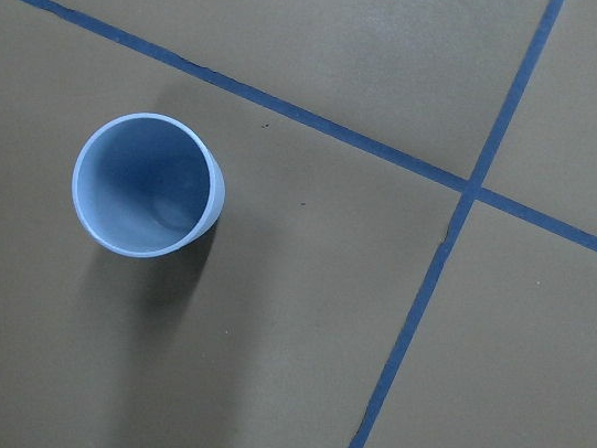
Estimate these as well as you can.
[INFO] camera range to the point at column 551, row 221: 37.9cm
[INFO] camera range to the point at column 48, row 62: 38.1cm
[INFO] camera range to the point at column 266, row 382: 38.1cm
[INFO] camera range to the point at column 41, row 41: 38.1cm
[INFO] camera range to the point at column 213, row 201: 28.7cm
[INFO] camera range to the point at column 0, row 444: 38.3cm
